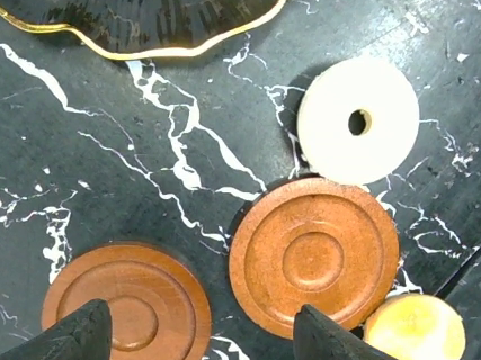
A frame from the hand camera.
Straight-line range from the fingertips to the white donut: 18.1cm.
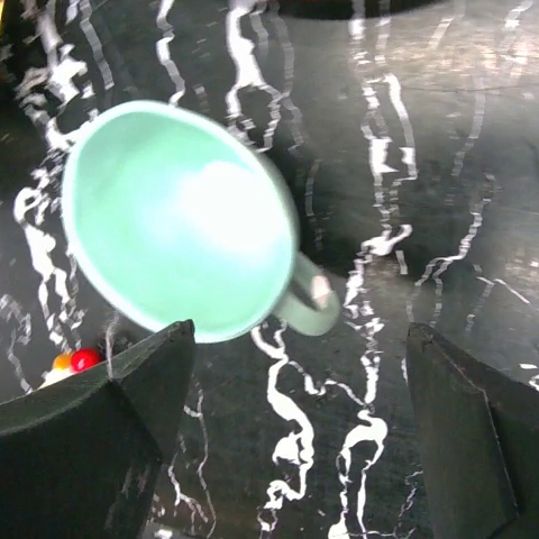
Straight-line range from the fingertips to the teal cup: 9.2cm.
